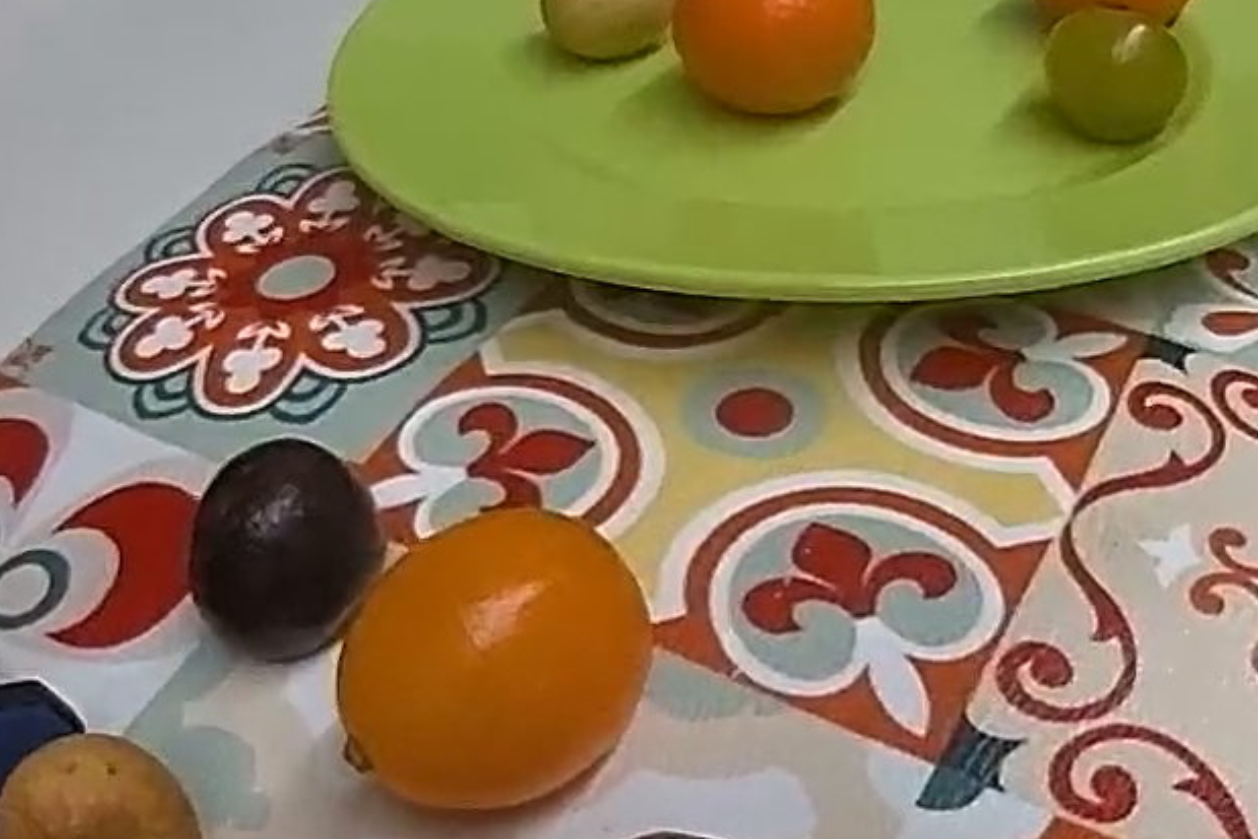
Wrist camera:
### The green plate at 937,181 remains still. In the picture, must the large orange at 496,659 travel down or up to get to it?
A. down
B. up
B

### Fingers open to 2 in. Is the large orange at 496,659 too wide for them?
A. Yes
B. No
B

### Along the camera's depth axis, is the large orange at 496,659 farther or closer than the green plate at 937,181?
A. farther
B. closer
B

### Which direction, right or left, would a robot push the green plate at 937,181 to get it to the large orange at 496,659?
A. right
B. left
B

